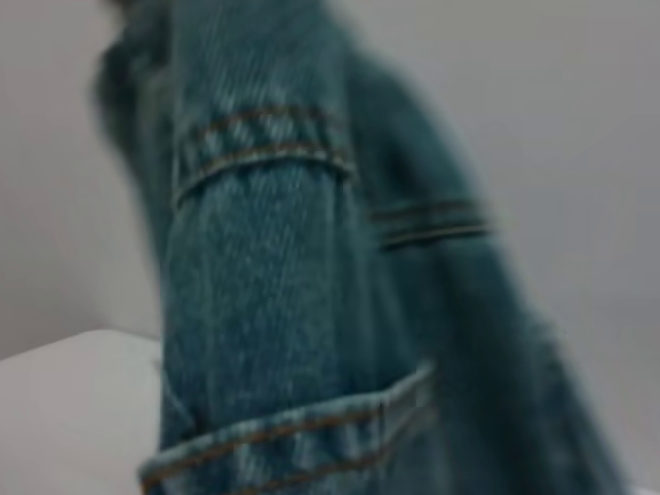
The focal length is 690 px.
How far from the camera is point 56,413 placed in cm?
51.8

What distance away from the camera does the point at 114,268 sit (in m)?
0.643

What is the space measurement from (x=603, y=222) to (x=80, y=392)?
0.410 metres

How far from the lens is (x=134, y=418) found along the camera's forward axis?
502 mm

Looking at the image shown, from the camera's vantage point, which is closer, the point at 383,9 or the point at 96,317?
the point at 383,9

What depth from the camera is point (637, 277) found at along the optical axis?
343 mm

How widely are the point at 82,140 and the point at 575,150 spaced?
440 mm

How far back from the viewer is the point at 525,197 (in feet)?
1.205

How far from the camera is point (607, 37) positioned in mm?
320

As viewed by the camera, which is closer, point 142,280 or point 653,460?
point 653,460

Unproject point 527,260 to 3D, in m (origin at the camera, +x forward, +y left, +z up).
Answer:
(0.377, -0.108, -0.007)

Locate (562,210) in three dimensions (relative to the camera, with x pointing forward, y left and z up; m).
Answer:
(0.356, -0.120, 0.019)

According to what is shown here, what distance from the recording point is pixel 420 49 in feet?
1.249

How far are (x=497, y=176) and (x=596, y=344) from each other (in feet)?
0.341

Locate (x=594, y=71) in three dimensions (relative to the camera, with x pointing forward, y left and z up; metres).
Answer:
(0.327, -0.125, 0.084)

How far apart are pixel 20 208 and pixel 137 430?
1.018 ft

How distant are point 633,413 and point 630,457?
28 millimetres

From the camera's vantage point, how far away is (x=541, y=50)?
339 millimetres

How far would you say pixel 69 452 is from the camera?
46.3cm

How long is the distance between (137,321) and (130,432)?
0.586ft
